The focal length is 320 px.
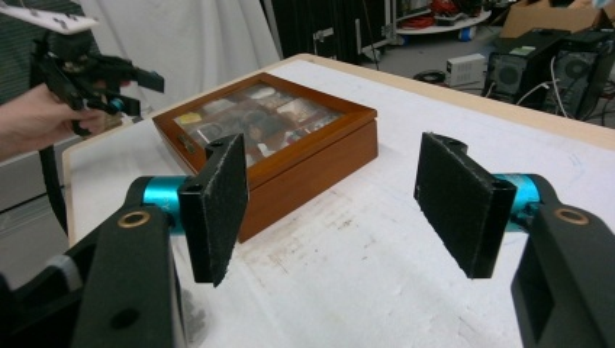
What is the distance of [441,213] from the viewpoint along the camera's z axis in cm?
9.5

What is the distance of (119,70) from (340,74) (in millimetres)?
382

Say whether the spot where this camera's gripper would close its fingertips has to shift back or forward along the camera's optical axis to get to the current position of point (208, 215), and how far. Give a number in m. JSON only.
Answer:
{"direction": "back", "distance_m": 0.037}

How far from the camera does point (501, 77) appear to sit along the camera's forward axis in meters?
1.433

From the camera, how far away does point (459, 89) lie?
2.053m

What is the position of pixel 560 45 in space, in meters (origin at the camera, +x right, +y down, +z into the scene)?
(1.128, -0.569, 1.394)

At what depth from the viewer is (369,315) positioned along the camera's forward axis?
233 millimetres

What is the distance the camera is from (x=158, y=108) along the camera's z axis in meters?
1.749

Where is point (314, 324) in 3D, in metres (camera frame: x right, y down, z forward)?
(0.005, 0.113, 0.234)

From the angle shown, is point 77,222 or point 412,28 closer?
point 77,222

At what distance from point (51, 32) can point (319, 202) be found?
38.2 cm

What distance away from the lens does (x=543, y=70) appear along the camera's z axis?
1418 mm

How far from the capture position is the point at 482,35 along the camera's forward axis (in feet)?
9.089

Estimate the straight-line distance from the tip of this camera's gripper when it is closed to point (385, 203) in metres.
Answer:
0.222

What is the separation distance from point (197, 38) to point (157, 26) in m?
0.208

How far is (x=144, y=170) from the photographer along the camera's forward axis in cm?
46.1

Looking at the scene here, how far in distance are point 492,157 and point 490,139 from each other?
0.120ft

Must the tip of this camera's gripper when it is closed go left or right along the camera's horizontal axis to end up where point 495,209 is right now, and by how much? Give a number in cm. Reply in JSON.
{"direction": "right", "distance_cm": 3.4}

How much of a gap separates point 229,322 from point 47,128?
1.188ft

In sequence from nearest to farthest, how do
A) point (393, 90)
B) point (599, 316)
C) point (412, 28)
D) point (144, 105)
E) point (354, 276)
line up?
point (599, 316)
point (354, 276)
point (393, 90)
point (144, 105)
point (412, 28)

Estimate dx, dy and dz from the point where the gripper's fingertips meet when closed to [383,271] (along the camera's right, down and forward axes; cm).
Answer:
(5.4, 7.5, 14.7)

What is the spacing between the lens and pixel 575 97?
4.577 feet

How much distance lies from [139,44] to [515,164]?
5.751ft

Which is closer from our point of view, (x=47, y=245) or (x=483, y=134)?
(x=483, y=134)

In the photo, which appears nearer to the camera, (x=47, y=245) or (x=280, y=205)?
(x=280, y=205)

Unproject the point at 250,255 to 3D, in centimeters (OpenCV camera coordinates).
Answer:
(-5.4, 7.8, 29.8)

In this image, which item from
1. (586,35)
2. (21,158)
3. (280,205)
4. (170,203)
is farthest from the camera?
(21,158)
